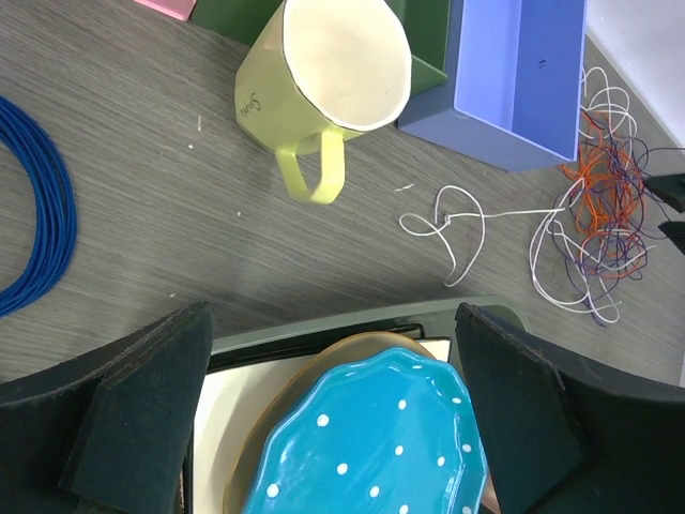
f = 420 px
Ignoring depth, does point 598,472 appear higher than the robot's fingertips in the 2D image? no
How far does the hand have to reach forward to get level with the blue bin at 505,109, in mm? 336
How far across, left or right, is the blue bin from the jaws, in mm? 184 to the right
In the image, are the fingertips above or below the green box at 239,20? below
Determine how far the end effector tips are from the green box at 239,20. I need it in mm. 231
